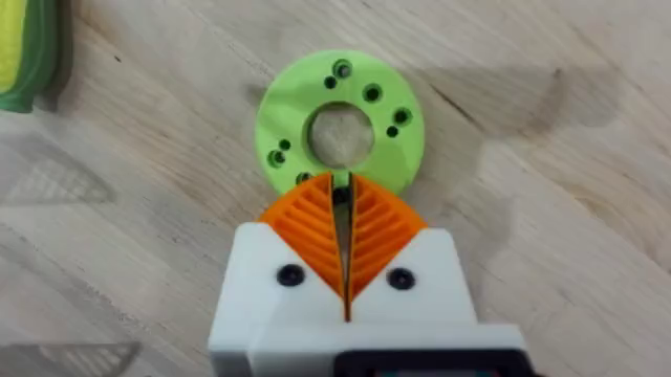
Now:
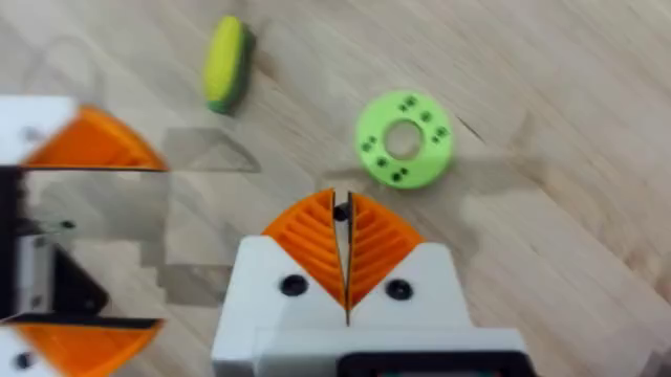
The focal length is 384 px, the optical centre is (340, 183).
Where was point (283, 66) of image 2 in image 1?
[127, 18]
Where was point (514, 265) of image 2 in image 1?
[533, 321]
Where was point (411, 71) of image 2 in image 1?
[347, 11]
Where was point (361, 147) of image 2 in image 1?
[270, 156]
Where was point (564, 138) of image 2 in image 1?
[616, 111]
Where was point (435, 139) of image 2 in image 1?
[392, 130]
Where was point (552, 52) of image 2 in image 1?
out of view
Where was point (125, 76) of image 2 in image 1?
out of view
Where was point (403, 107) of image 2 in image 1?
[331, 81]
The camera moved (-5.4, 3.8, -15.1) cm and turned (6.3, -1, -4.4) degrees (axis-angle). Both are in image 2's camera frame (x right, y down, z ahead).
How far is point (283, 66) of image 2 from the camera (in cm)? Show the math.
Same point in image 1: (127, 18)
Lens distortion: small
Without the rotation = (127, 18) rotated by (-6.3, 1, 4.4) degrees = (155, 53)
Disparity in x = 155 - 283 = -128 px
Pixels from centre = 155 - 340 = -185 px
Depth = (focal length * move right - pixels from centre * move ahead) / disparity = (384 * (-5.4) - (-185) * (-15.1)) / (-128) = (-2073.6 - 2793.5) / (-128) = -4867.1 / (-128) = 38.0 cm
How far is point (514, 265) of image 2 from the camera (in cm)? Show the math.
Same point in image 1: (533, 321)
Lens distortion: small
Without the rotation = (533, 321) rotated by (-6.3, 1, 4.4) degrees = (538, 388)
Disparity in y = 388 - 265 = 123 px
Pixels from centre = 388 - 183 = 205 px
Depth = (focal length * move down - pixels from centre * move ahead) / disparity = (384 * 3.8 - 205 * (-15.1)) / 123 = (1459.2 - (-3095.5)) / 123 = 4554.7 / 123 = 37.0 cm
